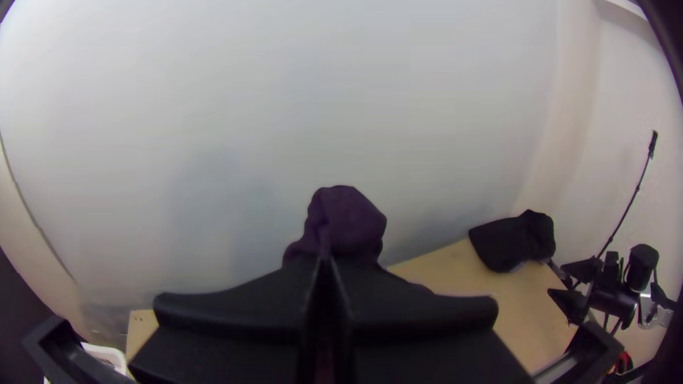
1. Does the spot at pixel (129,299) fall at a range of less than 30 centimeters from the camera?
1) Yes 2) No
2
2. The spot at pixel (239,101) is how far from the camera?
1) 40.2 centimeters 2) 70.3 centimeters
1
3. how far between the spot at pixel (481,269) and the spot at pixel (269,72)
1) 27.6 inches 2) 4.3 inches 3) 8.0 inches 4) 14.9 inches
1
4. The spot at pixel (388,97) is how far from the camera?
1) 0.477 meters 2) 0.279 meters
1
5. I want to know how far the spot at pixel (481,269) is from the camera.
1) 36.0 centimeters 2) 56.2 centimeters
2
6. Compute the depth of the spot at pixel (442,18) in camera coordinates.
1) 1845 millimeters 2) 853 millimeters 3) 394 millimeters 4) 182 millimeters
3
